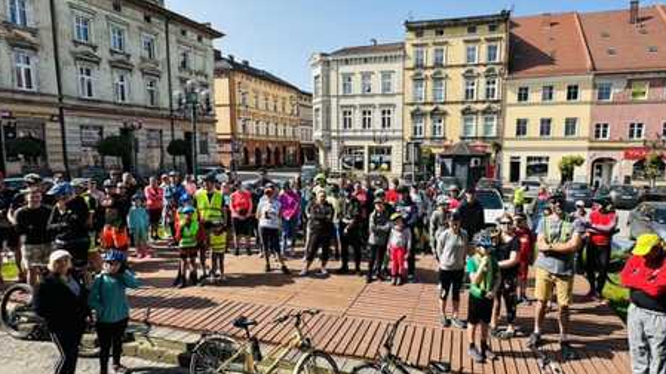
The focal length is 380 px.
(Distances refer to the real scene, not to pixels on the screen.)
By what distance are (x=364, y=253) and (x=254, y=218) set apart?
3.03m

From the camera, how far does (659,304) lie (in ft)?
12.8

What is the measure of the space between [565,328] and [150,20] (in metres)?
38.3

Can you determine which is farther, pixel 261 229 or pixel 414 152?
pixel 414 152

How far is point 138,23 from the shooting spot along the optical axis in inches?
1308

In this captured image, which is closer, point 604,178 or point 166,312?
point 166,312

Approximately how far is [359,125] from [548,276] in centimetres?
3662

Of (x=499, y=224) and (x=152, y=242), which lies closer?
(x=499, y=224)

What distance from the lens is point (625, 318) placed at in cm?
595

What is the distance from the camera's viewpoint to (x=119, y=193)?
945 centimetres

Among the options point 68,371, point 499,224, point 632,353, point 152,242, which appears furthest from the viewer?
point 152,242

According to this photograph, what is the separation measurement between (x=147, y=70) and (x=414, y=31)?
78.5 feet

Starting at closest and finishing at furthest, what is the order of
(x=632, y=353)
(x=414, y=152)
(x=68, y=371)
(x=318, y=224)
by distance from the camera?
(x=632, y=353), (x=68, y=371), (x=318, y=224), (x=414, y=152)

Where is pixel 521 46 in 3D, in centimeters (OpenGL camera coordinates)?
(1802, 1332, -3478)

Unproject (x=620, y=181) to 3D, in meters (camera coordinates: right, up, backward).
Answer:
(24.45, 0.45, -29.90)

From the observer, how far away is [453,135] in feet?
118

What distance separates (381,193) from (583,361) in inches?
183

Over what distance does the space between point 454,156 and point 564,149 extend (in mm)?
12632

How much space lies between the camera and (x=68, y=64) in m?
28.1

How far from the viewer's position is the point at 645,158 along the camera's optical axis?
28.6m

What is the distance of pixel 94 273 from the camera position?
739cm

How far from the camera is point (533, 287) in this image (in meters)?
7.64

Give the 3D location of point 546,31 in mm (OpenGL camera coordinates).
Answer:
(20665, 14928, -35001)
